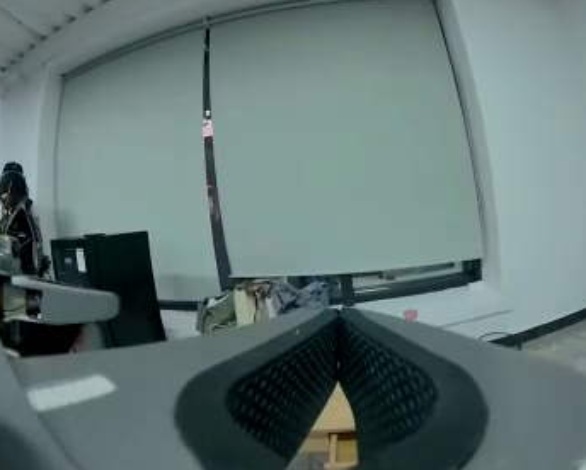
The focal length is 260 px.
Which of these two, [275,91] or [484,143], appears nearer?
[484,143]

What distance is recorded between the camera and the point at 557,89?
89.7 centimetres

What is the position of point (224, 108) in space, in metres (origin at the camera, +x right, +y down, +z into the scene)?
(-0.495, -0.836, 1.602)

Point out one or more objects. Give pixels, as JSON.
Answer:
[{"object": "drawer", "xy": [334, 429]}]

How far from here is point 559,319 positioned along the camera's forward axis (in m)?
1.128

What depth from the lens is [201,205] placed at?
5.648ft

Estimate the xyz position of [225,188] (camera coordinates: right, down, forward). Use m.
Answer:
(-0.450, -0.299, 1.683)

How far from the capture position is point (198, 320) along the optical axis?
1.600m

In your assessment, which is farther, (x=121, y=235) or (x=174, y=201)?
(x=174, y=201)

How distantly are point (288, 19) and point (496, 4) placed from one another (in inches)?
57.51

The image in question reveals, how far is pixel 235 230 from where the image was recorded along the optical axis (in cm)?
171.3

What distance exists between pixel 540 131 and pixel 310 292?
5.686 ft

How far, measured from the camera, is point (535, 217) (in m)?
1.085

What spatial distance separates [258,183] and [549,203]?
1.824 meters

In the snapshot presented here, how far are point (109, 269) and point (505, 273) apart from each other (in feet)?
6.805

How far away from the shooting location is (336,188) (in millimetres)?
1510

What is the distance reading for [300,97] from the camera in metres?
1.469
